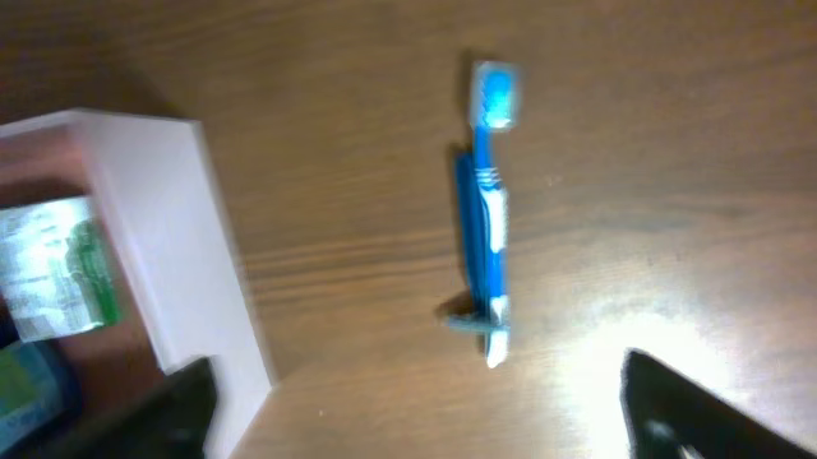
Along where the gripper points, the separation between its tips and the blue plastic toothbrush at (480, 190) is 16.6 cm.
Centering the tool tip on the blue plastic toothbrush at (480, 190) calls for a sideways translation of 4.5 cm to the right.
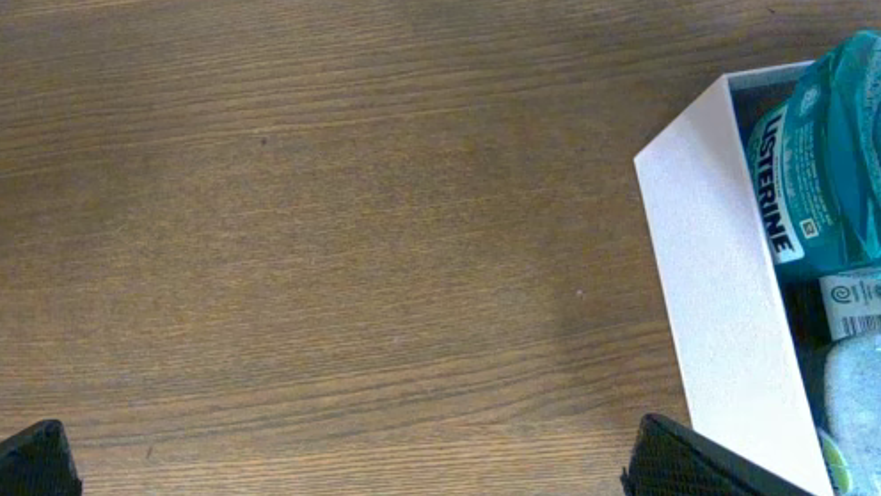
Along where the gripper points, the separation between its tips and the bottle at (835, 146) is 10.5 cm.
Centering the tool tip on the bottle at (835, 146) calls for a sideways translation of 15.2 cm to the right.
